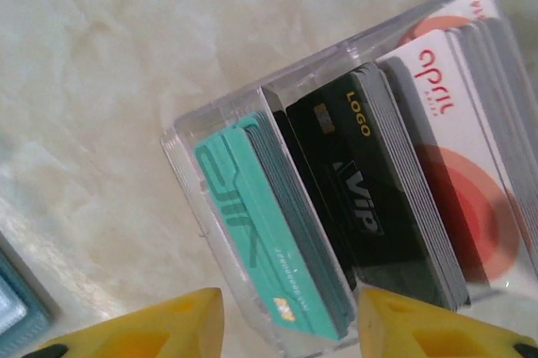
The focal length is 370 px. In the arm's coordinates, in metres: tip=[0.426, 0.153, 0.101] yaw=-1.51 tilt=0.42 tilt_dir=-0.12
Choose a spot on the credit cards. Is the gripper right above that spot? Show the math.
Credit cards: pixel (360, 219)
Where the gripper would land: (281, 257)
Error right in the image ~ 0.031 m
Error up in the image ~ 0.013 m
Image right, in the arm's axes = (cos(yaw), sin(yaw)) = (cos(-1.51), sin(-1.51)) = (0.061, -0.998)
Image up, in the arm's axes = (-sin(yaw), cos(yaw)) = (0.998, 0.061)
Move = error right * image right + error up * image up = 0.031 * (0.061, -0.998) + 0.013 * (0.998, 0.061) = (0.015, -0.030) m
New position = tip + move = (0.426, 0.153) + (0.015, -0.030) = (0.441, 0.123) m
Distance to move = sqrt(0.015**2 + (-0.030)**2) = 0.034 m
Lined up (within 0.02 m)? 0.034 >= 0.02, so no
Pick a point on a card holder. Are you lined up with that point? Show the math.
Card holder: pixel (7, 304)
Where the gripper would land: (281, 257)
Error right in the image ~ -0.123 m
Error up in the image ~ -0.030 m
Image right, in the arm's axes = (cos(yaw), sin(yaw)) = (cos(-1.51), sin(-1.51)) = (0.061, -0.998)
Image up, in the arm's axes = (-sin(yaw), cos(yaw)) = (0.998, 0.061)
Move = error right * image right + error up * image up = -0.123 * (0.061, -0.998) + (-0.030) * (0.998, 0.061) = (-0.037, 0.121) m
New position = tip + move = (0.426, 0.153) + (-0.037, 0.121) = (0.389, 0.274) m
Distance to move = sqrt((-0.037)**2 + 0.121**2) = 0.127 m
Lined up (within 0.02 m)? 0.127 >= 0.02, so no
